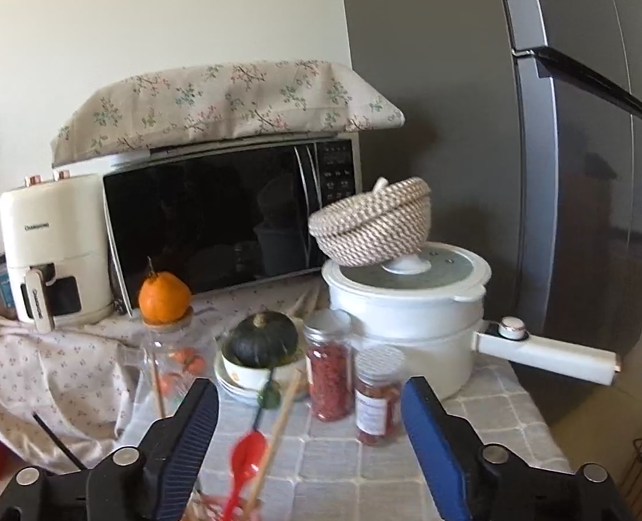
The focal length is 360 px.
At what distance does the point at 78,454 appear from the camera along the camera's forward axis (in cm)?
53.5

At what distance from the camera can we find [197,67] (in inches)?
19.90

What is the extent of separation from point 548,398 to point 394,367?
0.518 m

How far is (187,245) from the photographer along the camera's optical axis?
0.584 m

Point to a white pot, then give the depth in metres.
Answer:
[416,313], 0.408 metres

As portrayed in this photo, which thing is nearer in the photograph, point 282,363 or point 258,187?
point 282,363

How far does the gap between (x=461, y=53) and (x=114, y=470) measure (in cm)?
72.7

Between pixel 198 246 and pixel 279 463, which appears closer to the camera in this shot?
pixel 279 463

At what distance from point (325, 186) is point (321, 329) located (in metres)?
0.311

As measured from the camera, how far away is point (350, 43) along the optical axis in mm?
898

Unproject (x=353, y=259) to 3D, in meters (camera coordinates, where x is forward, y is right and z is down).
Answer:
(0.468, 0.042, -0.002)

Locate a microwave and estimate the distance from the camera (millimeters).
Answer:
(227, 225), 605 millimeters

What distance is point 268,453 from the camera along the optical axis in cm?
22.8

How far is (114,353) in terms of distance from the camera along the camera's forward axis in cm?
56.0

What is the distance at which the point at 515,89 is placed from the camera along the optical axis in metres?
0.481

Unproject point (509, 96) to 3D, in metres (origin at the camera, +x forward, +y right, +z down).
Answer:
(0.497, 0.308, -0.276)

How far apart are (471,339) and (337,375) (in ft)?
0.606

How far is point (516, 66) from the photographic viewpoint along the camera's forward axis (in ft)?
1.535

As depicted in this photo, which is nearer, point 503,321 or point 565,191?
point 503,321
